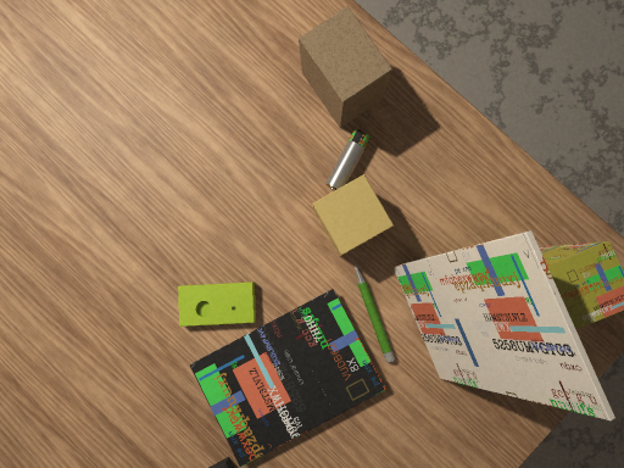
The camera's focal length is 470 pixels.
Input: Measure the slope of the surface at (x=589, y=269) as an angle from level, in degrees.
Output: about 0°
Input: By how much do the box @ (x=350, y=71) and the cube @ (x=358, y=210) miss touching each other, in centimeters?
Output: about 6.8 centimetres
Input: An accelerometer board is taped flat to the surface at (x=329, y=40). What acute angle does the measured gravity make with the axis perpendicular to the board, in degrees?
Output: about 0°
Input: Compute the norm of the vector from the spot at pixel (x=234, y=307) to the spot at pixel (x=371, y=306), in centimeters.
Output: about 14.9 centimetres
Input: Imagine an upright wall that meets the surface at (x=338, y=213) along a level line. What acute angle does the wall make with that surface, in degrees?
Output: about 90°
